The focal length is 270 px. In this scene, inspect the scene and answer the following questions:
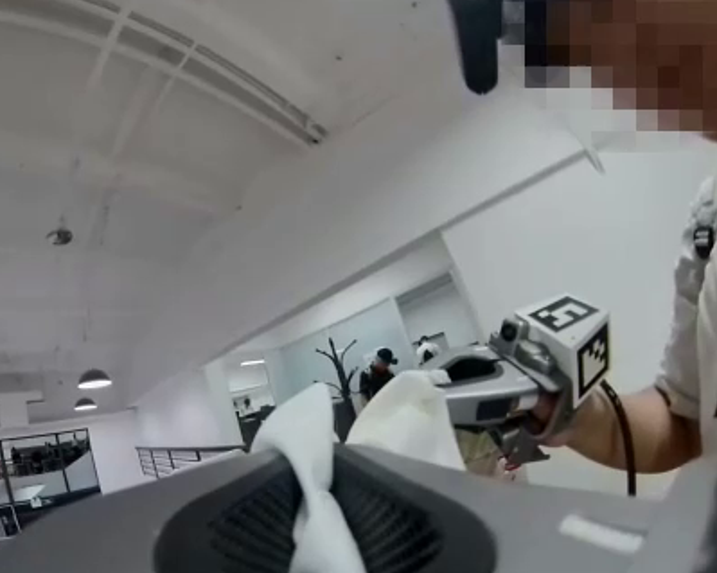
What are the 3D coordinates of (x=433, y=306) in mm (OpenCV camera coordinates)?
(1866, 468, 6681)

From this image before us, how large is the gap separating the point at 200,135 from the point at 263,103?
0.620 metres

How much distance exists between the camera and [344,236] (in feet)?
6.579

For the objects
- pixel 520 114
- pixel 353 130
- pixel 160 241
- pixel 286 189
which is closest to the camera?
pixel 520 114

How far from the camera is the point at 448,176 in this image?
5.457 ft

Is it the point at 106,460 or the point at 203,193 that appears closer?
the point at 203,193

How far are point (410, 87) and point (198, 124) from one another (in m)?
1.648

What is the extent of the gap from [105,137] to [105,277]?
217.9cm

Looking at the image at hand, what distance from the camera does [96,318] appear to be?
3.150 meters

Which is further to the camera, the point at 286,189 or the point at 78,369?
the point at 78,369

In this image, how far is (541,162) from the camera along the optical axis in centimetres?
139.6

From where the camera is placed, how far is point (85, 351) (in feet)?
11.539

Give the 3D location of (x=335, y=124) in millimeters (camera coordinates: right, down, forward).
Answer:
(-154, -1327, 2072)

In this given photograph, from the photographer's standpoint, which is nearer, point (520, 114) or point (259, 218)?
point (520, 114)

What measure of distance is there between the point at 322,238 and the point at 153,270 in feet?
8.701

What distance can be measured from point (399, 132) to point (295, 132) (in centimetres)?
83.0

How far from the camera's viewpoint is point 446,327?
6509 millimetres

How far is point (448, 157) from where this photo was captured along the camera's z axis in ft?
5.490

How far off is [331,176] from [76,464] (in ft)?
27.401

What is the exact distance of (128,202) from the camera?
201.2 centimetres

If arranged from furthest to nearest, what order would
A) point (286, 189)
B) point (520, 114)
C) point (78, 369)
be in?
point (78, 369) > point (286, 189) > point (520, 114)

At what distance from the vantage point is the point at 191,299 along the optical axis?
304.3cm

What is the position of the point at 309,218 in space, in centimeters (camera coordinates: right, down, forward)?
(-38.8, -56.9, 218.6)
